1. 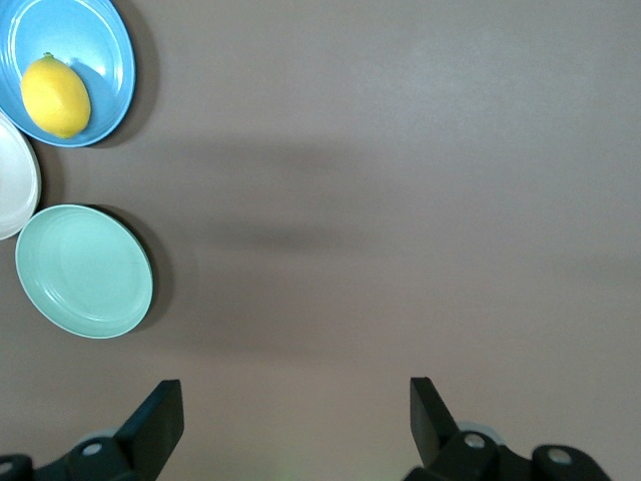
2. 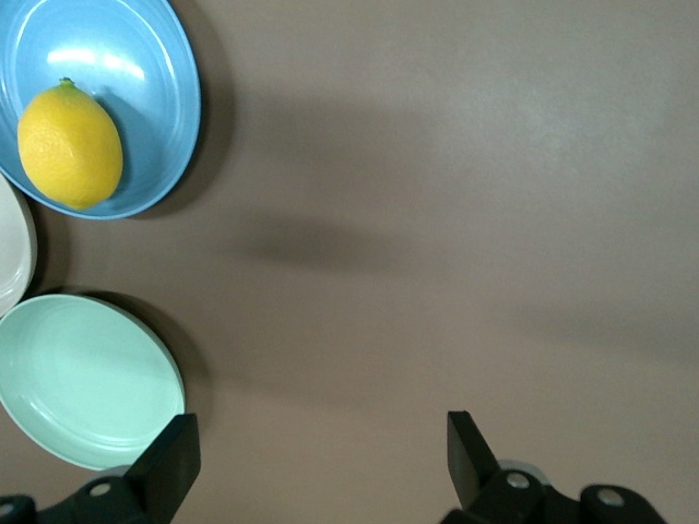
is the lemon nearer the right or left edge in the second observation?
left
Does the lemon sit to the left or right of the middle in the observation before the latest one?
left
